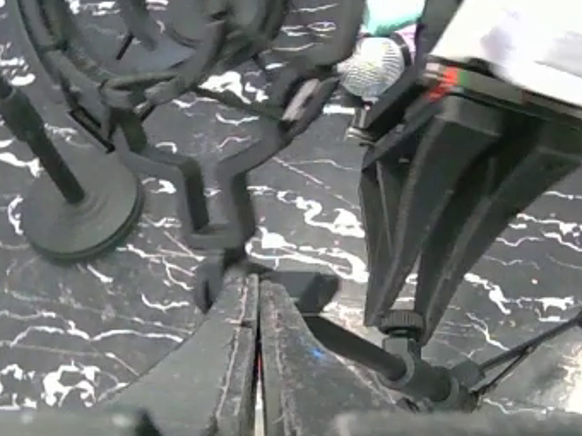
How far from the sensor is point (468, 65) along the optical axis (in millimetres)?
255

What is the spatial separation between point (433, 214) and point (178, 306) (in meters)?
0.283

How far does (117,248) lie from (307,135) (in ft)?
0.632

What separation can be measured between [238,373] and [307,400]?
19 mm

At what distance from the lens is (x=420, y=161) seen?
27.6 centimetres

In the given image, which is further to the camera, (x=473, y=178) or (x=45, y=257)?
(x=45, y=257)

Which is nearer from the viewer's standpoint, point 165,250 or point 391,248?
point 391,248

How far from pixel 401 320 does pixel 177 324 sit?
0.802ft

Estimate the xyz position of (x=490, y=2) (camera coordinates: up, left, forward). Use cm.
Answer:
(7.3, -6.7, 22.9)

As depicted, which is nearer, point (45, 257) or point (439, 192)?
point (439, 192)

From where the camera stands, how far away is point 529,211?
529mm

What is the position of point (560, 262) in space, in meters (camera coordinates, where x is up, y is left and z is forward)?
(-0.033, -0.199, 0.502)

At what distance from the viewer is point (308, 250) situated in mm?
535

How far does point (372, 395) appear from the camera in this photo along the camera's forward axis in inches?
3.43

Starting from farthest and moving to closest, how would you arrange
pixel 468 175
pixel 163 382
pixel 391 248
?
pixel 391 248 → pixel 468 175 → pixel 163 382

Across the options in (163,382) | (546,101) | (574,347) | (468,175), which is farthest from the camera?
(574,347)

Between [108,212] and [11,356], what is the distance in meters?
0.138

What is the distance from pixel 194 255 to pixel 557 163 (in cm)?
34.2

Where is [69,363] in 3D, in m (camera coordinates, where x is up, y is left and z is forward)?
(-0.112, 0.170, 0.508)

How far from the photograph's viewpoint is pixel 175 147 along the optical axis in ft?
2.003

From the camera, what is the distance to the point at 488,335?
47.9cm

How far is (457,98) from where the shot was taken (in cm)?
25.4

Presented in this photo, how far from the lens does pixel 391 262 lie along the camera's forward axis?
1.006 feet
